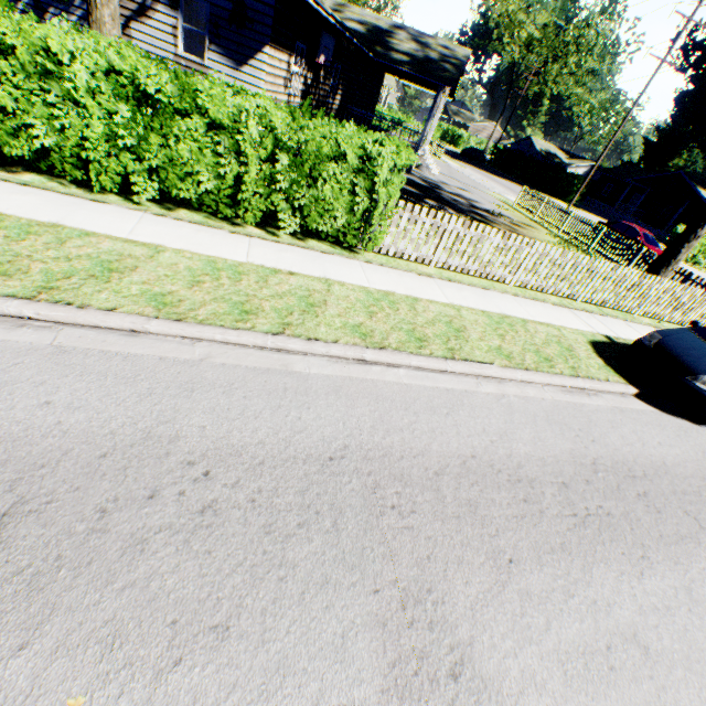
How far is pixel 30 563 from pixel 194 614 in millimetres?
1059

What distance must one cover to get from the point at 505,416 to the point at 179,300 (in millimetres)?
4648

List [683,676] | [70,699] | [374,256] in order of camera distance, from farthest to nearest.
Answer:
[374,256] > [683,676] > [70,699]

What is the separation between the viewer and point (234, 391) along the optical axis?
3783mm

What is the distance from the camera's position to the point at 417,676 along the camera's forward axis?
7.65ft

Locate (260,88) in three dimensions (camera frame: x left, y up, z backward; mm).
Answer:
(3103, 8899, -11891)

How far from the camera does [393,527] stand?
3.10m

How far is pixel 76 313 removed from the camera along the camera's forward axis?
3799 millimetres

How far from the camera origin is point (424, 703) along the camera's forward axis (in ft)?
7.34

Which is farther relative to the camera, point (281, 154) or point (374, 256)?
point (374, 256)

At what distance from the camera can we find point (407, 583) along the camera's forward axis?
9.11 feet

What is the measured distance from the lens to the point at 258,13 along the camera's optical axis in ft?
35.6

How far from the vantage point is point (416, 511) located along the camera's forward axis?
330 centimetres

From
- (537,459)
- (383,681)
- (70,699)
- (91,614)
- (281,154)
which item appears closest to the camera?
(70,699)

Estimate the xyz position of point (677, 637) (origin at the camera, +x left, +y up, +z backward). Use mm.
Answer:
(-2869, -2508, -3117)

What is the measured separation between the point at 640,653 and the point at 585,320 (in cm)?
784

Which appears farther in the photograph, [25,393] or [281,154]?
[281,154]

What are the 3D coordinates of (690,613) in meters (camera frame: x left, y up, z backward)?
(-3.19, -2.47, -3.34)

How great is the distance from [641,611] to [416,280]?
602 cm

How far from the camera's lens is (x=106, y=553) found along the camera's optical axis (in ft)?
7.68

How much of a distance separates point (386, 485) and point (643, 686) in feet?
7.88

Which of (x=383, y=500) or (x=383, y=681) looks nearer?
(x=383, y=681)

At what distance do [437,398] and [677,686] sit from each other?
317 centimetres
